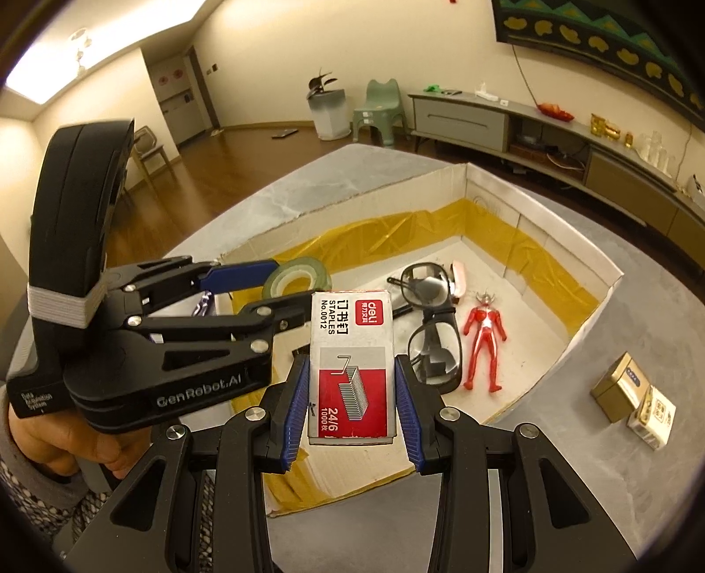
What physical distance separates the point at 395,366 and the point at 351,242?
0.203 m

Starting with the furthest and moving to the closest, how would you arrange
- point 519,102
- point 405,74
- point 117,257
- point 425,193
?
point 117,257 > point 405,74 > point 519,102 > point 425,193

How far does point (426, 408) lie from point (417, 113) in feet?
5.988

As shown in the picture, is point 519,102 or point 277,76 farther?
point 277,76

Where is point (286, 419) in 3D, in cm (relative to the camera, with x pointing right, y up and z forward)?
(-2.0, -4.0, 7.7)

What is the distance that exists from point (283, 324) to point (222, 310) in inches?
3.95

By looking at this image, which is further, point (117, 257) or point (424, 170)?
point (117, 257)

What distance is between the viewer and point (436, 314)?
255 mm

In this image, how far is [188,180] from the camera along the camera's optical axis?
7.931 feet

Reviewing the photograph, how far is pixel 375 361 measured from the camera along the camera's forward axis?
0.375ft

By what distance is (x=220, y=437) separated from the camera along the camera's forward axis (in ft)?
0.213

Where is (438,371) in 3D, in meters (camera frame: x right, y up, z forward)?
(0.085, -0.076, 0.243)

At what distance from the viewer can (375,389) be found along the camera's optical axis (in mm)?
109

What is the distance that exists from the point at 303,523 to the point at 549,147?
5.926 feet

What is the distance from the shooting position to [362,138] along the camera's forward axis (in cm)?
196.7

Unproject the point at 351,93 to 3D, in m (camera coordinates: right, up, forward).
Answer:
(0.023, 1.773, 1.963)

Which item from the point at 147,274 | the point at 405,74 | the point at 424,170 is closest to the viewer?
the point at 147,274

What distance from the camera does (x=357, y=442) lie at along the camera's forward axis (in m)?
0.102

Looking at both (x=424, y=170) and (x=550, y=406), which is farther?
(x=424, y=170)

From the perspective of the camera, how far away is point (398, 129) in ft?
6.020

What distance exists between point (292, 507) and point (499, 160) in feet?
6.524

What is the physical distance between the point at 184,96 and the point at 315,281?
597.1 cm

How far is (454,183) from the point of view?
0.964 ft
